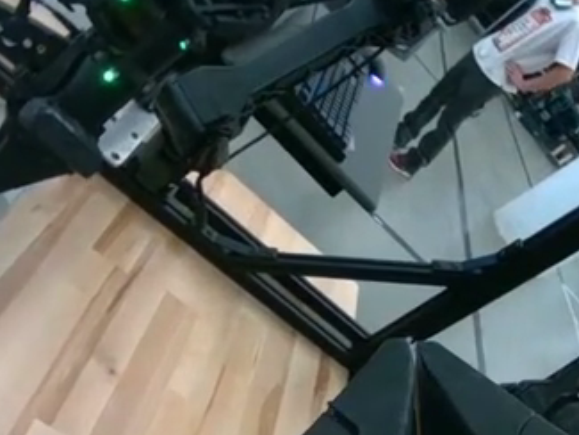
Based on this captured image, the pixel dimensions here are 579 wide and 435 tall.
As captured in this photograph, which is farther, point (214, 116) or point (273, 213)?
point (273, 213)

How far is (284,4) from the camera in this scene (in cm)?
47.8

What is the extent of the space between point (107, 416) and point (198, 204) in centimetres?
28.8

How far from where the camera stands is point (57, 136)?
40.7cm

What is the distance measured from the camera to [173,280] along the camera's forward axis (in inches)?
26.40

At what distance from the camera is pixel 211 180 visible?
0.801 meters

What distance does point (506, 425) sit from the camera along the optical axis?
0.066m

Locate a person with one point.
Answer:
(499, 52)

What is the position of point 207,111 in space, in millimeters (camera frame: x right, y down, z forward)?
(-63, -83, 479)

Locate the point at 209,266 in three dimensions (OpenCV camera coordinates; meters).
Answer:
(-0.096, 0.061, 0.722)

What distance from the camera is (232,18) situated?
455mm

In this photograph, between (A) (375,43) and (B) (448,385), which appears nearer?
(B) (448,385)

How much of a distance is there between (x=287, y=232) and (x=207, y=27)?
0.447 metres

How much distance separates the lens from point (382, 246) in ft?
9.431

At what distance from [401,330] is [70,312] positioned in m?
0.386

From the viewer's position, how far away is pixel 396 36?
1.956ft

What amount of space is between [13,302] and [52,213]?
0.116 metres

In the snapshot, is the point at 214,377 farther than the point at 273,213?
No
